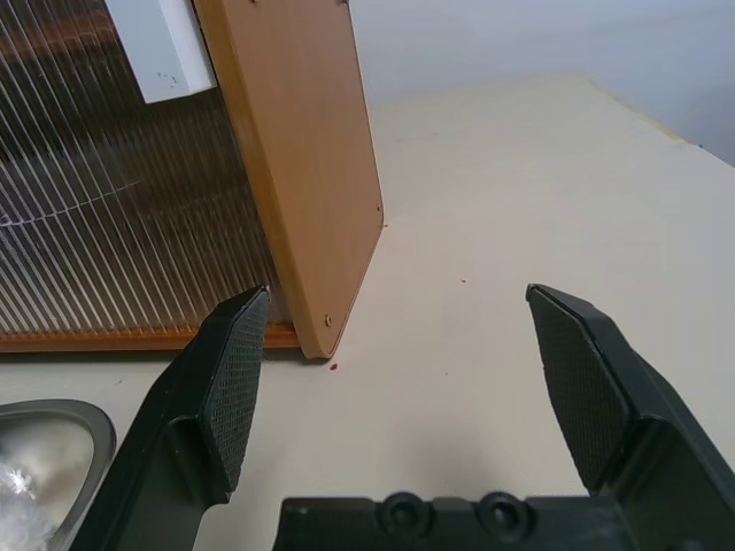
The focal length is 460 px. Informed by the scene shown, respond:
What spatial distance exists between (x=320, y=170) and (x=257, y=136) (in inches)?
2.40

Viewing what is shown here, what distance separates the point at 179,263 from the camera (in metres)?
0.21

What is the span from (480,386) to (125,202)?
0.17m

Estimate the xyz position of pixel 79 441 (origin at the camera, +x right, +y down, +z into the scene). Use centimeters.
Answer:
(-12.2, 7.4, 19.1)

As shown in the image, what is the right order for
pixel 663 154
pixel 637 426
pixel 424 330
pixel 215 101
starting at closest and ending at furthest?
pixel 637 426
pixel 215 101
pixel 424 330
pixel 663 154

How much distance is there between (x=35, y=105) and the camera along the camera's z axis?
0.17 metres

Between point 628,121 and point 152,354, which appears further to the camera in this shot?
point 628,121

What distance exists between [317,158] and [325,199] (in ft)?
0.07

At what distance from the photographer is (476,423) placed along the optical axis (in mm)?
173

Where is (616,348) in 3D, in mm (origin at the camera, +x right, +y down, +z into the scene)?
(44, 13, 76)

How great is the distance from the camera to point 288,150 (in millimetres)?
182

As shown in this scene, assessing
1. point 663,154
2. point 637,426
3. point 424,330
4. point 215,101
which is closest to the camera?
point 637,426

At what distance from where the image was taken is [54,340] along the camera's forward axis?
0.24m

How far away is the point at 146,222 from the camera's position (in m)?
0.20

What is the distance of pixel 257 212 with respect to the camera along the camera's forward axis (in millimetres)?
180

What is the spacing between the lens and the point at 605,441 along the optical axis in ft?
0.23

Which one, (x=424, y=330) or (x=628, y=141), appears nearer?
(x=424, y=330)

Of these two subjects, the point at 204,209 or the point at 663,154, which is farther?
the point at 663,154

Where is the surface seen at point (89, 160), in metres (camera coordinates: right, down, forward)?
(-0.113, -0.047, 0.184)

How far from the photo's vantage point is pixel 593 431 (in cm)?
7.6

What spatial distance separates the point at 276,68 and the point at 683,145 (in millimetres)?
344

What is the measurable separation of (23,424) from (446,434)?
189mm

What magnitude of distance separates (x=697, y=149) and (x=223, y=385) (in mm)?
407
